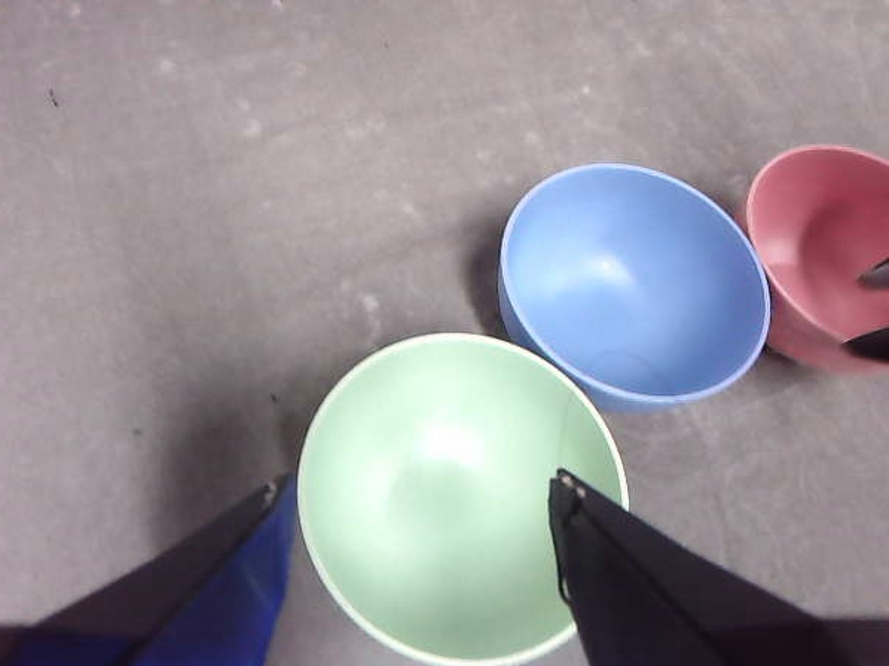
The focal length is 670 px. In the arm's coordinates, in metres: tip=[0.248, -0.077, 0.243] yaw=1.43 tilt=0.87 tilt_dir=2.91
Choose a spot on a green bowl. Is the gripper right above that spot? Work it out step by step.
Green bowl: at (437, 445)
Where the gripper would land: (382, 620)
Gap right in the picture ≈ 0.031 m
Gap up in the picture ≈ 0.097 m
Picture right, in the arm's axes = (cos(yaw), sin(yaw)) = (cos(1.43), sin(1.43)) = (0.140, 0.990)
Picture up, in the arm's axes = (-sin(yaw), cos(yaw)) = (-0.990, 0.140)
Move = gap right × picture right + gap up × picture up = 0.031 × (0.140, 0.990) + 0.097 × (-0.990, 0.140) = (-0.092, 0.044) m
Target = tip + move = (0.248, -0.077) + (-0.092, 0.044) = (0.156, -0.033) m
Distance to move = √((-0.092)² + 0.044²) = 0.102 m
Lined up (within 0.02 m)? 0.102 ≥ 0.02, so no
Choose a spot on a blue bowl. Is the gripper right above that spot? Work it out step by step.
Blue bowl: at (632, 283)
Where the gripper would land: (382, 620)
Gap right in the picture ≈ 0.155 m
Gap up in the picture ≈ 0.209 m
Picture right, in the arm's axes = (cos(yaw), sin(yaw)) = (cos(1.43), sin(1.43)) = (0.140, 0.990)
Picture up, in the arm's axes = (-sin(yaw), cos(yaw)) = (-0.990, 0.140)
Move = gap right × picture right + gap up × picture up = 0.155 × (0.140, 0.990) + 0.209 × (-0.990, 0.140) = (-0.185, 0.183) m
Target = tip + move = (0.248, -0.077) + (-0.185, 0.183) = (0.063, 0.106) m
Distance to move = √((-0.185)² + 0.183²) = 0.260 m
Lined up (within 0.02 m)? 0.260 ≥ 0.02, so no
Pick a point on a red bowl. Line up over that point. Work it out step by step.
Red bowl: at (815, 219)
Where the gripper would land: (382, 620)
Gap right in the picture ≈ 0.284 m
Gap up in the picture ≈ 0.259 m
Picture right, in the arm's axes = (cos(yaw), sin(yaw)) = (cos(1.43), sin(1.43)) = (0.140, 0.990)
Picture up, in the arm's axes = (-sin(yaw), cos(yaw)) = (-0.990, 0.140)
Move = gap right × picture right + gap up × picture up = 0.284 × (0.140, 0.990) + 0.259 × (-0.990, 0.140) = (-0.217, 0.317) m
Target = tip + move = (0.248, -0.077) + (-0.217, 0.317) = (0.031, 0.240) m
Distance to move = √((-0.217)² + 0.317²) = 0.384 m
Lined up to begin with (within 0.02 m)? 0.384 ≥ 0.02, so no
